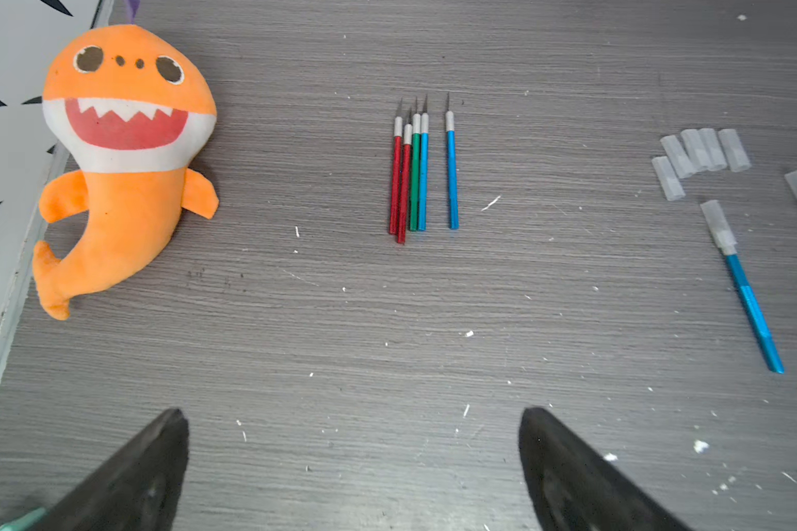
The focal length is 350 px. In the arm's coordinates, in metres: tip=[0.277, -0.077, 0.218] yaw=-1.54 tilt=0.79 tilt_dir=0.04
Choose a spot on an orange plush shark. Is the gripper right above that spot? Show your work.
Orange plush shark: at (120, 152)
Spot straight below the gripper: (351, 383)
Offset right in the picture ~ -0.177 m
Offset up in the picture ~ 0.162 m
Picture right, in the arm's axes = (cos(yaw), sin(yaw)) = (cos(-1.54), sin(-1.54)) = (0.031, -1.000)
Picture up, in the arm's axes = (-sin(yaw), cos(yaw)) = (1.000, 0.031)
Move = offset right * picture right + offset up * picture up = -0.177 * (0.031, -1.000) + 0.162 * (1.000, 0.031) = (0.157, 0.182) m
Target = tip + move = (0.277, -0.077) + (0.157, 0.182) = (0.434, 0.105) m
Distance to move = sqrt(0.157**2 + 0.182**2) = 0.240 m
Lined up (within 0.02 m)? 0.240 >= 0.02, so no
